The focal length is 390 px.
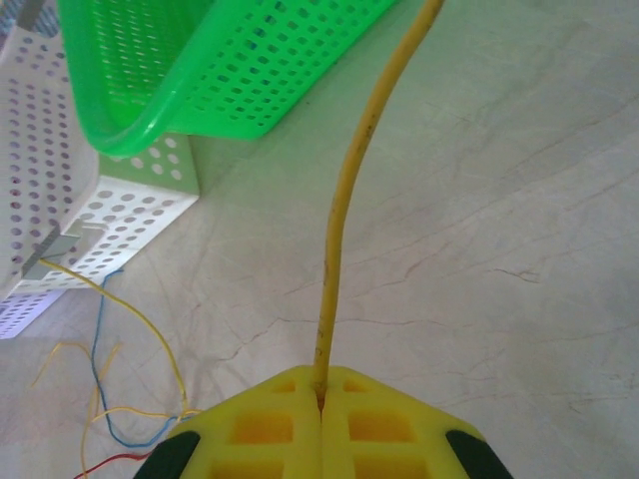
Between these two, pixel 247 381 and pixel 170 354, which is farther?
pixel 170 354

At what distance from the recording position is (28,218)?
39.1 centimetres

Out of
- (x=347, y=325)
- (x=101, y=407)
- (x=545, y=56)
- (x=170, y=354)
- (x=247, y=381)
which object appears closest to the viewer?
(x=545, y=56)

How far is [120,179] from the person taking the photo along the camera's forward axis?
25.2 centimetres

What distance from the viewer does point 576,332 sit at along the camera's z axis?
148mm

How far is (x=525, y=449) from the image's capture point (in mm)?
155

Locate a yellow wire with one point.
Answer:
(339, 221)

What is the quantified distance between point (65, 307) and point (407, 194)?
1.443 ft

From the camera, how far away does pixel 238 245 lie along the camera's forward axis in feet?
0.905

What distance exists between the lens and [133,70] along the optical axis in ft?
0.850

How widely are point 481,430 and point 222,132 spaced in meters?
0.204

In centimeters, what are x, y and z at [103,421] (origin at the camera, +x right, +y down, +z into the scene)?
(-20.2, 17.3, 37.1)

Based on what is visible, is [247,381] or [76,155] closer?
[247,381]

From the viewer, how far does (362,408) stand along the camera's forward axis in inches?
2.81

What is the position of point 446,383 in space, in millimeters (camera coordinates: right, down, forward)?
(60, 65, 177)

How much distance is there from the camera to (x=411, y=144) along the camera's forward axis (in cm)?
20.0

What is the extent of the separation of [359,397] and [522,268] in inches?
4.67

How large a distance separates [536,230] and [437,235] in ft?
0.138
